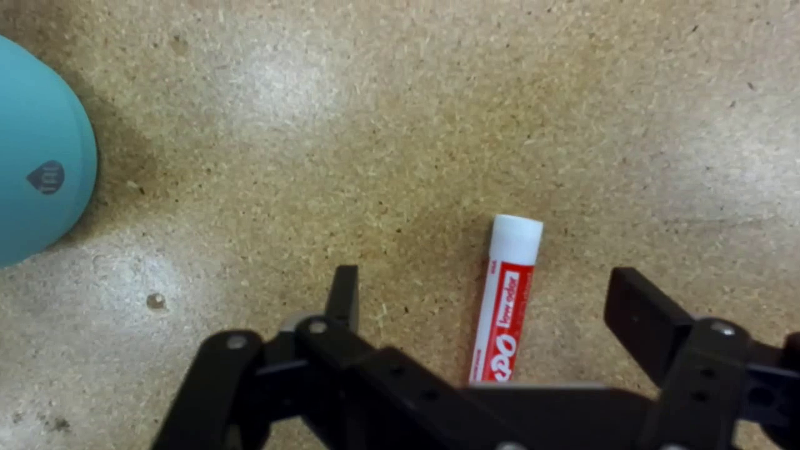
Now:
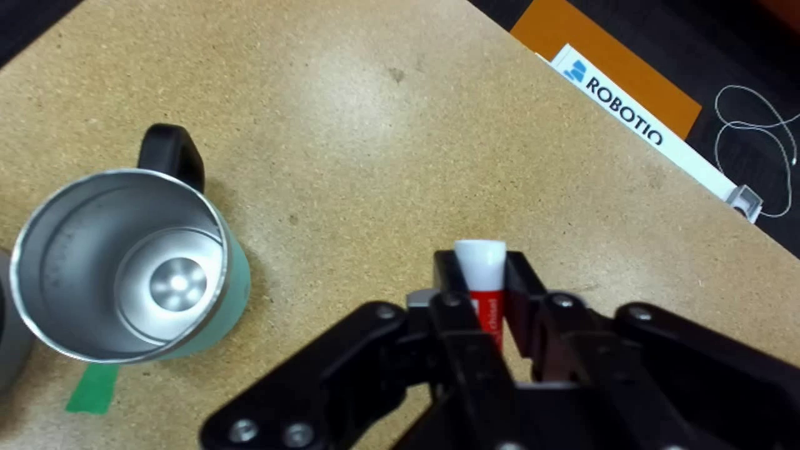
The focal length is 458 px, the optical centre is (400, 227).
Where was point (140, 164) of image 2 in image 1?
out of view
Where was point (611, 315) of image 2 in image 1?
[788, 279]
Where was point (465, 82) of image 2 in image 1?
out of view
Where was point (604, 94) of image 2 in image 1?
out of view
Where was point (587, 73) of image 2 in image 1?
out of view
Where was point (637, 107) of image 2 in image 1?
out of view
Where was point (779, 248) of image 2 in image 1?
out of view
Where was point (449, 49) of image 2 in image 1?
out of view
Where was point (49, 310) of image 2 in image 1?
out of view
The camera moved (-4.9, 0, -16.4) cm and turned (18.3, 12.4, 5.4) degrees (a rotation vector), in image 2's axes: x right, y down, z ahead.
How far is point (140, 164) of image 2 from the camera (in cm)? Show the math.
Match in image 1: out of view, so can't triangulate
Estimated depth ≈ 22.7 cm
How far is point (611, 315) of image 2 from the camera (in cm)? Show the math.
Match in image 1: (788, 279)
Lens distortion: small
With the camera's turn undone = (788, 279) rotated by (-18.3, -12.4, -5.4) degrees = (671, 387)
Disparity in y = 387 − 315 = 72 px
Pixels from centre = 387 − 227 = 160 px
Depth = (focal length × move down − pixels from centre × move ahead) / disparity = (458 × 0 − 160 × (-16.4)) / 72 = (0 − (-2624)) / 72 = 2624 / 72 = 36.4 cm
